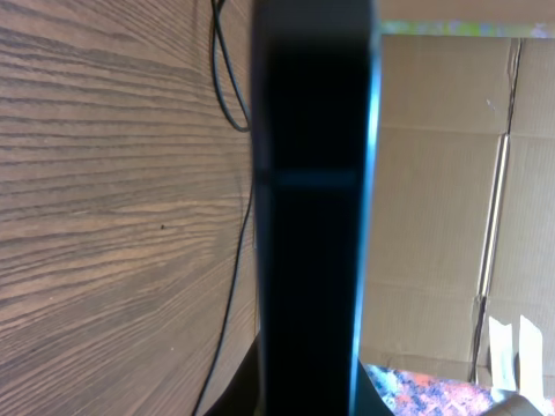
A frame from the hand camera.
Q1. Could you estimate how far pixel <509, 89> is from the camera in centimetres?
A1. approximately 80.7 cm

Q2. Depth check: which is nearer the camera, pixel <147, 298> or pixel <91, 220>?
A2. pixel <91, 220>

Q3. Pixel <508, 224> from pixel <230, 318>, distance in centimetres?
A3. approximately 69.5 cm

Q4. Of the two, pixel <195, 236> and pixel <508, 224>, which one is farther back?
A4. pixel <508, 224>

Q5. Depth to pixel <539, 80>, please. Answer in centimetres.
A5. approximately 78.7 cm

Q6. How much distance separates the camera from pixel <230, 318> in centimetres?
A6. approximately 50.2 cm

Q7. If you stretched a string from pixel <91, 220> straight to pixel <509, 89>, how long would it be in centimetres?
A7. approximately 89.5 cm

